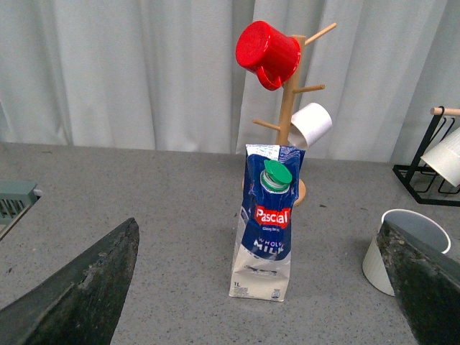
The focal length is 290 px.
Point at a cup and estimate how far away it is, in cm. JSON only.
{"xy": [267, 53], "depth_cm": 38.4}
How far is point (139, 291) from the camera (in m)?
0.387
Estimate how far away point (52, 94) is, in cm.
65.9
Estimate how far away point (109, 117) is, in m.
0.669
